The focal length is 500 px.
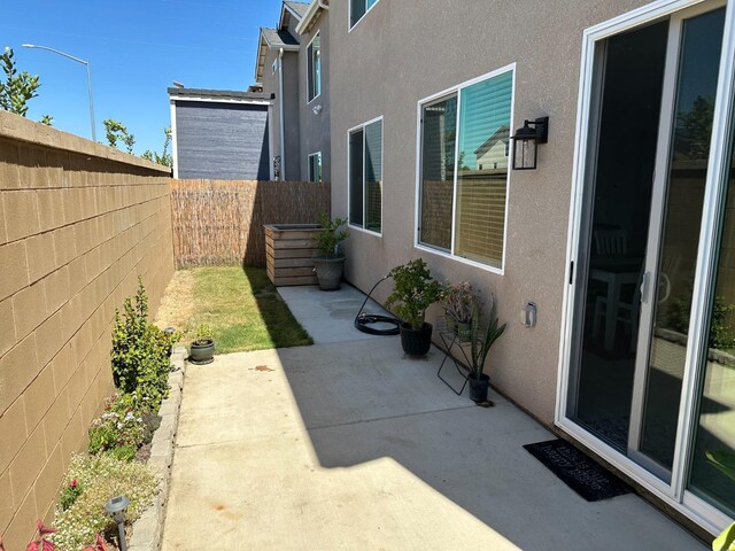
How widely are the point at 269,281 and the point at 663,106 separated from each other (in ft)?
23.6

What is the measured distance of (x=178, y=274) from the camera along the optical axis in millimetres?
9562

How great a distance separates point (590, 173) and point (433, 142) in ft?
7.69

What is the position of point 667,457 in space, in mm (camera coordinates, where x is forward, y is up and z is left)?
(2664, -961, -1585)

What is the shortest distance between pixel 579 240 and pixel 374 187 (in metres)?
4.32

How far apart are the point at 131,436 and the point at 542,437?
8.44ft

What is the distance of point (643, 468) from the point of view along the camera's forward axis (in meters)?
2.68

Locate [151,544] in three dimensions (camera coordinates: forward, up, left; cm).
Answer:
(218, -116, 93)

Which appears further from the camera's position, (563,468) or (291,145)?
(291,145)

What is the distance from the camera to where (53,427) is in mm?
2289

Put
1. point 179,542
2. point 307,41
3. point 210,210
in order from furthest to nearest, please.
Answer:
1. point 307,41
2. point 210,210
3. point 179,542

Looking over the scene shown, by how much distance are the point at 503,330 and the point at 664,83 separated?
1.95 m

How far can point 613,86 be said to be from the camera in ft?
11.7

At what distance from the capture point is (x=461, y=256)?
464cm

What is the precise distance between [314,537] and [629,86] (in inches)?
143

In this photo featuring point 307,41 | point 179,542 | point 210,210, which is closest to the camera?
point 179,542

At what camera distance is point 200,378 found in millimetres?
4422

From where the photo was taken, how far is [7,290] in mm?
1854

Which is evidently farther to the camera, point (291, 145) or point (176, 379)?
point (291, 145)

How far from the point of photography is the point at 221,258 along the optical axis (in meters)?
10.5

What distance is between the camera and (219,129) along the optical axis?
46.6 ft

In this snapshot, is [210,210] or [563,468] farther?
[210,210]

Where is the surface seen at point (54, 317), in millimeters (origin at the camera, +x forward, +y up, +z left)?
(2385, -198, 1479)
